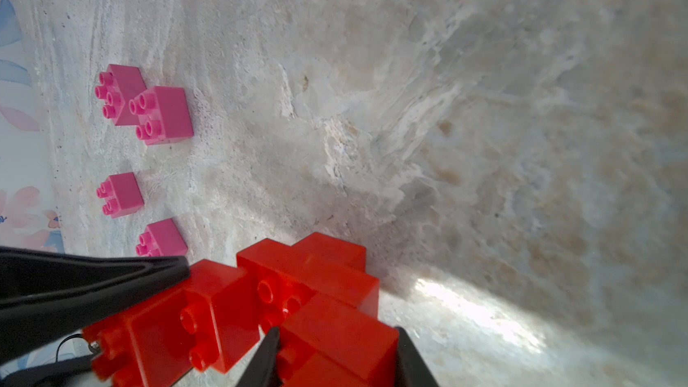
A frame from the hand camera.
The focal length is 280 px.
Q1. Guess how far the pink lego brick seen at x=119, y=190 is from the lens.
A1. 25.0 centimeters.

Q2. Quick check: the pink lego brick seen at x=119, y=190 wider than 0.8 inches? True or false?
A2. True.

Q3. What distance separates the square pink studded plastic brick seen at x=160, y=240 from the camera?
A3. 22.1 centimeters.

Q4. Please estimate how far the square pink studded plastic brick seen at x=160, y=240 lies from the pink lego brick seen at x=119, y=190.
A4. 7.3 centimeters.

